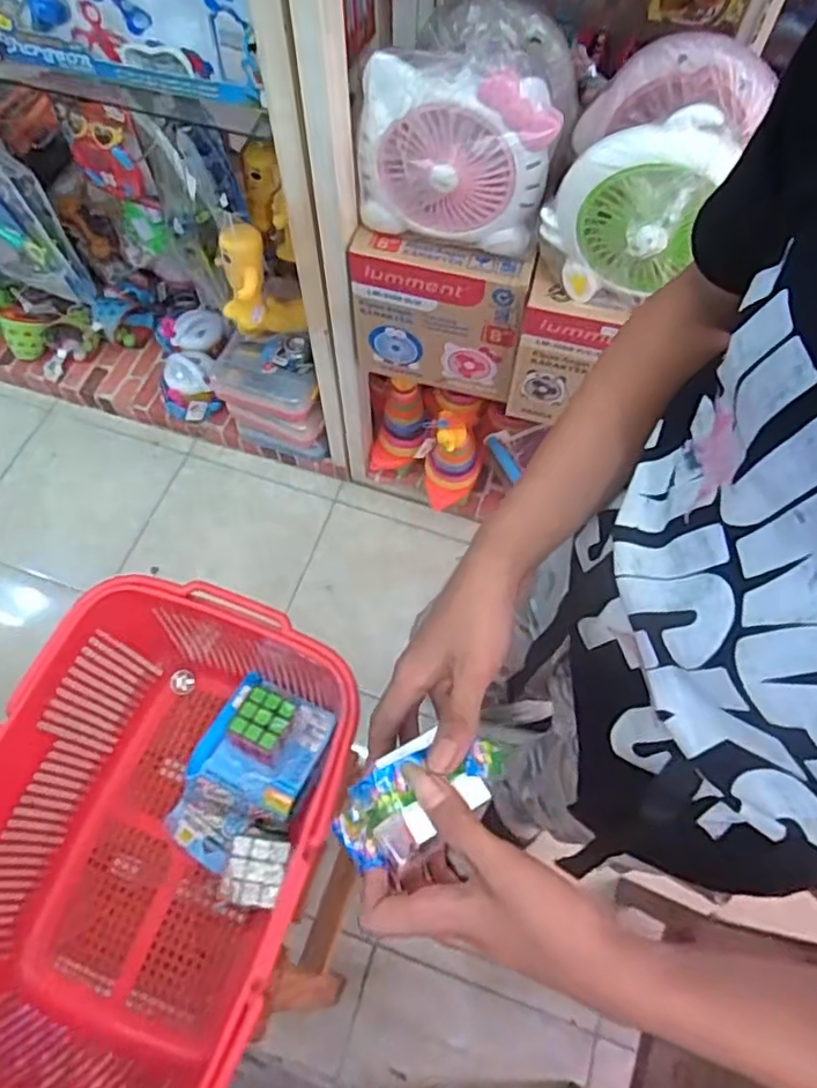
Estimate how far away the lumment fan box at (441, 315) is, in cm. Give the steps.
Endpoints: (347, 262), (527, 298)
True size ~ 29.7 cm
Size in pixels = sqrt((527 - 347)**2 + (298 - 262)**2) = 184 px
Focal length ~ 690 px
Depth = focal length * true size / size in pixels = 690 * 29.7 / 184 = 111.4 cm
